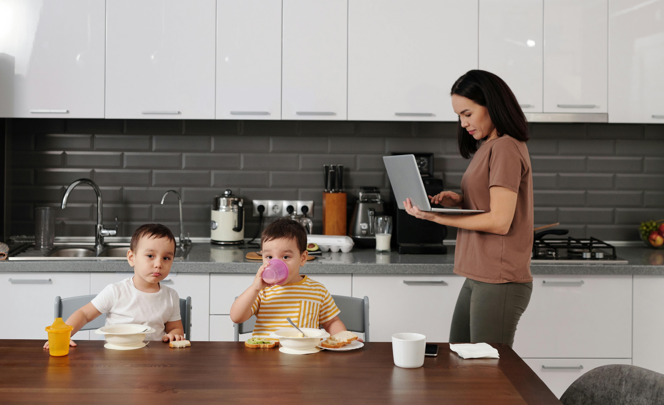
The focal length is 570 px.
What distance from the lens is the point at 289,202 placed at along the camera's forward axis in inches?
121

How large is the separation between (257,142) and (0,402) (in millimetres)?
2132

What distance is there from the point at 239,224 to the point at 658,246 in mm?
2170

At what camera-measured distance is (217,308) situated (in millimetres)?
2455

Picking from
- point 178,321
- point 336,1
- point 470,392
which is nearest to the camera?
point 470,392

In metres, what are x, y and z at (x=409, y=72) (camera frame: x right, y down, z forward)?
(0.37, -0.62, 2.72)

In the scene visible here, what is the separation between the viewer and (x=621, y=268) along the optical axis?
2.49m

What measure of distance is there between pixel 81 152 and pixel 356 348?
222 cm

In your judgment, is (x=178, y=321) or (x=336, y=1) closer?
(x=178, y=321)

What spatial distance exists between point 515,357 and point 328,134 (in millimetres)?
1903

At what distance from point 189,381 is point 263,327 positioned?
1.45 feet

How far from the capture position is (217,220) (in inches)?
114

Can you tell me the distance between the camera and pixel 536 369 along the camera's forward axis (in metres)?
2.53

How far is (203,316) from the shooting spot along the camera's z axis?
96.6 inches

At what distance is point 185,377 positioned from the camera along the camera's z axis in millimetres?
1202

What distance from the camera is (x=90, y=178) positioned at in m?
3.03

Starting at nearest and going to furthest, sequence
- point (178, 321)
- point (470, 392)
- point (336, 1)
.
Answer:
1. point (470, 392)
2. point (178, 321)
3. point (336, 1)

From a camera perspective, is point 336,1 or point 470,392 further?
point 336,1

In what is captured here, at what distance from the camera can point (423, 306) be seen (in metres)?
2.50

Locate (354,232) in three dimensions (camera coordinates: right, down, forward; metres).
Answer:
(0.11, 0.15, 2.90)

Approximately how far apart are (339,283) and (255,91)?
1.00 metres

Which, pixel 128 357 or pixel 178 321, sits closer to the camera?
pixel 128 357

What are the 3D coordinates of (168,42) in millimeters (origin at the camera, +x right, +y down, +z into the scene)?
(-773, -758, 2686)
